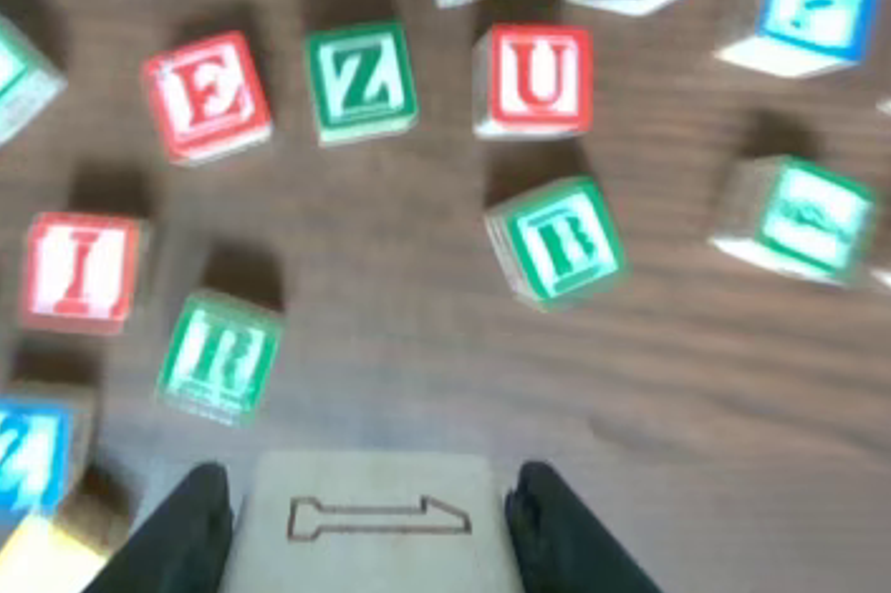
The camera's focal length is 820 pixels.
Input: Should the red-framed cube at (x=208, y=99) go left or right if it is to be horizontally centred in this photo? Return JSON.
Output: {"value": "right"}
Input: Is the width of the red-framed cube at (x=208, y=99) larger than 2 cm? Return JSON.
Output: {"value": true}
